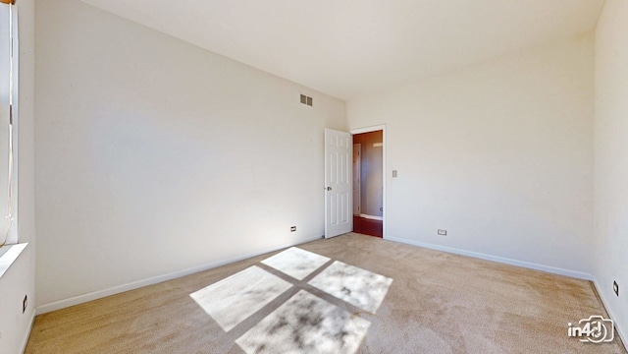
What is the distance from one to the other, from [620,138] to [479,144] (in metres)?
1.60

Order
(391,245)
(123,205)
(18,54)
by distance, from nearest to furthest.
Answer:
(18,54) < (123,205) < (391,245)

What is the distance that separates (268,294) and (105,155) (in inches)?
84.0

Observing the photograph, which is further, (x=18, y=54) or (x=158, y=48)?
(x=158, y=48)

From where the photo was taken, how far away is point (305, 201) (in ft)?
14.3

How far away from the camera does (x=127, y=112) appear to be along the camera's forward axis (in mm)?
2520

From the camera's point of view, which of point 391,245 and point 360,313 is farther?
point 391,245

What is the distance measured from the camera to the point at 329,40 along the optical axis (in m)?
2.88

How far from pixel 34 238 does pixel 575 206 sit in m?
5.49

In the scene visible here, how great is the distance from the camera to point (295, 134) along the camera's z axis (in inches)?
165

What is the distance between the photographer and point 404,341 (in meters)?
1.73

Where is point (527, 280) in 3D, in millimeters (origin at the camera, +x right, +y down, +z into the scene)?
(2397, 1163, 2705)

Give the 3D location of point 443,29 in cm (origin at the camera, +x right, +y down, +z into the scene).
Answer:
(143, -162, 266)

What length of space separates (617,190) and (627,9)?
1.35m

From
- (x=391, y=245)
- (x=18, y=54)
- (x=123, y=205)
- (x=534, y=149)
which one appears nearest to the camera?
(x=18, y=54)

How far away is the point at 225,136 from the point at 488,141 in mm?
3664

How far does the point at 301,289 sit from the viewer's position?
2.51 meters

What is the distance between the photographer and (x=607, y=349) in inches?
64.9

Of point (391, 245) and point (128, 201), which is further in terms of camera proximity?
point (391, 245)

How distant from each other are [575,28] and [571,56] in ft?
1.05

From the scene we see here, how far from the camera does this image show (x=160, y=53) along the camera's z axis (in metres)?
2.73

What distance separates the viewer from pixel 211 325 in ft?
6.34

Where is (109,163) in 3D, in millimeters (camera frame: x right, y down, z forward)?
(-2058, -133, 2422)
